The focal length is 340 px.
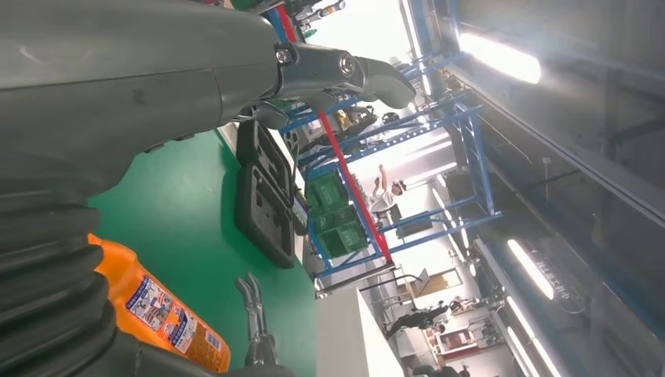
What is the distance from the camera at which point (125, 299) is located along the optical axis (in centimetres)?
34.5

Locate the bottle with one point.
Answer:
(168, 315)
